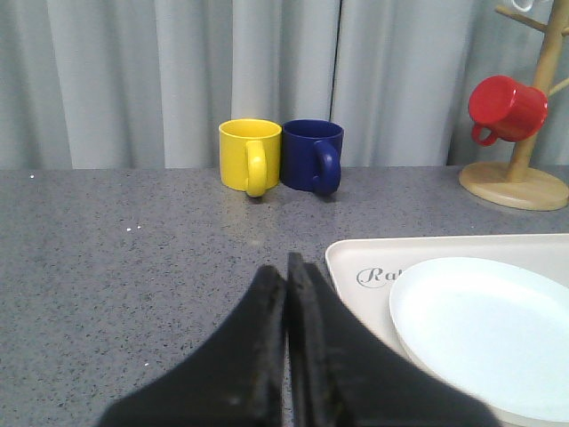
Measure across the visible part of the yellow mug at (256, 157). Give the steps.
Actual span ≈ 8.4 cm
Edges: (220, 157), (279, 157)
Span in the image = 279 - 220 = 59 px
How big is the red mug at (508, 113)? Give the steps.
Actual span ≈ 8.7 cm
Edges: (504, 75), (512, 141)
Span in the image = √((512 - 504)² + (141 - 75)²) = 66 px
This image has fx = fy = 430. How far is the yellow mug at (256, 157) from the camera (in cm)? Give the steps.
Depth = focal length · actual span / span in the image = 430 · 8.4 / 59 = 61.2 cm
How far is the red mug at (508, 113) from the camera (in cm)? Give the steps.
Depth = focal length · actual span / span in the image = 430 · 8.7 / 66 = 56.7 cm
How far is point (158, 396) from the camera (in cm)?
6.1
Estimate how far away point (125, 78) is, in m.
0.641
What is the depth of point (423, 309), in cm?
40.0
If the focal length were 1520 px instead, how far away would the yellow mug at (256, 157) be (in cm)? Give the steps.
Depth = focal length · actual span / span in the image = 1520 · 8.4 / 59 = 216.4 cm
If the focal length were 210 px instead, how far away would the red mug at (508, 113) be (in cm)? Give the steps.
Depth = focal length · actual span / span in the image = 210 · 8.7 / 66 = 27.7 cm
